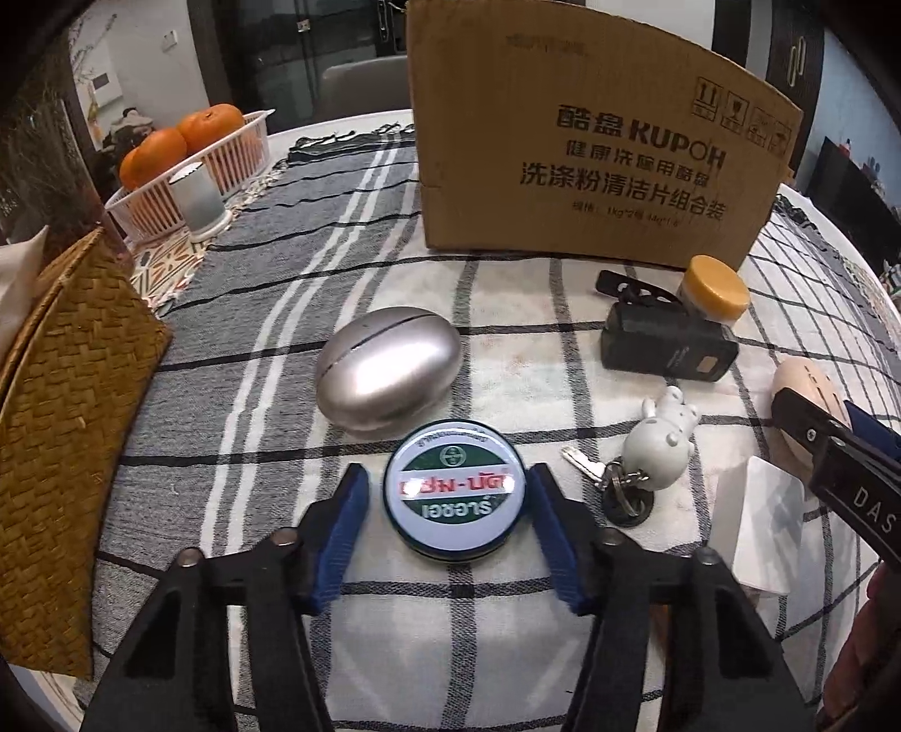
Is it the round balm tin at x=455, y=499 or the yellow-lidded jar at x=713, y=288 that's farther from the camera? The yellow-lidded jar
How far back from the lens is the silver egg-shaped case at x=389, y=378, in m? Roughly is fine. Around 0.12 meters
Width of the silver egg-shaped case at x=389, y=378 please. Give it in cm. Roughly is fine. Around 6 centimeters
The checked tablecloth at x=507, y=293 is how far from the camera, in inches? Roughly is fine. Around 7 inches
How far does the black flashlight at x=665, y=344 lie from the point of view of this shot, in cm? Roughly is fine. Around 13 centimeters
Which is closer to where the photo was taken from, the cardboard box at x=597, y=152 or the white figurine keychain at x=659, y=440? The white figurine keychain
